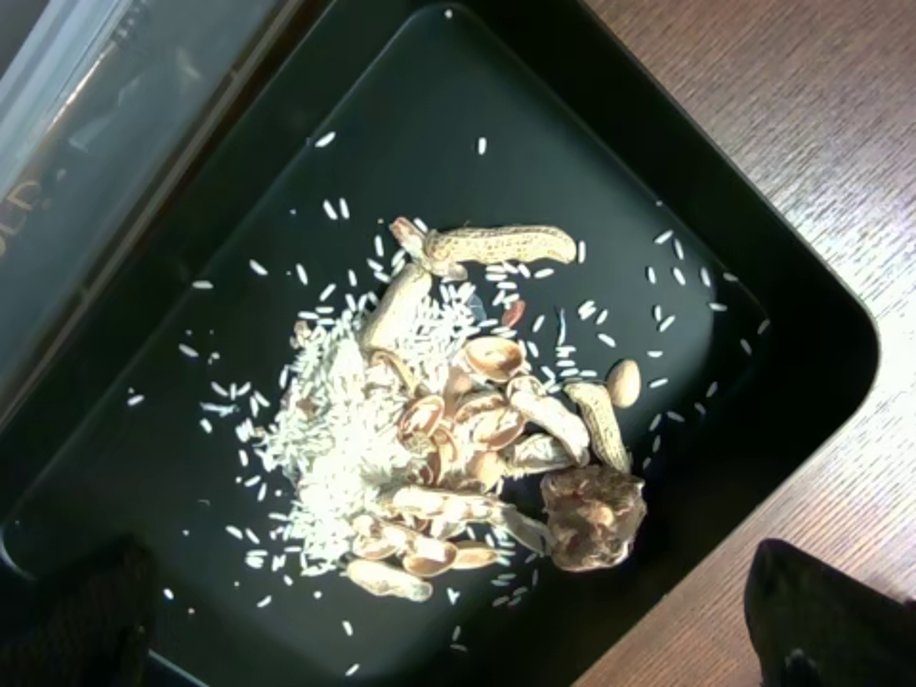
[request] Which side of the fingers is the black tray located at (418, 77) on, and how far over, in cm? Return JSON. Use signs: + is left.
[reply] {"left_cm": 1.0}
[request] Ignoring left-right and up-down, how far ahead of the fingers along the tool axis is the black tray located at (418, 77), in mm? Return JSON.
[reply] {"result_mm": 141}
